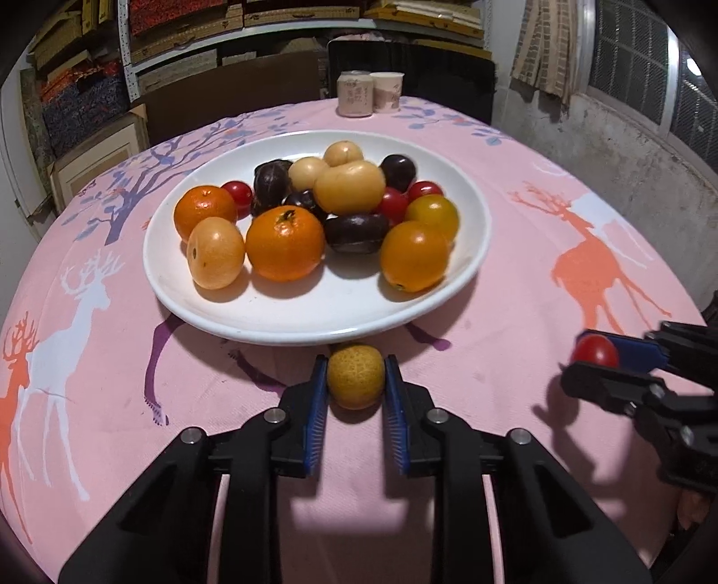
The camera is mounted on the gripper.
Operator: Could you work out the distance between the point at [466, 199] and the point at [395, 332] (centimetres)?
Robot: 12.3 cm.
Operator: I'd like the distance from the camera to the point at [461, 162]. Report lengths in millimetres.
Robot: 305 mm.
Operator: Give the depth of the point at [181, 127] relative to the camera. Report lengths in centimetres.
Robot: 89.7 cm.
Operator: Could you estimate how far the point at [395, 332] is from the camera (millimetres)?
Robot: 151 mm.
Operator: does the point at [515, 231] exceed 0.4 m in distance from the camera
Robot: No.
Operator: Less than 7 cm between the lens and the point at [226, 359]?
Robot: No.
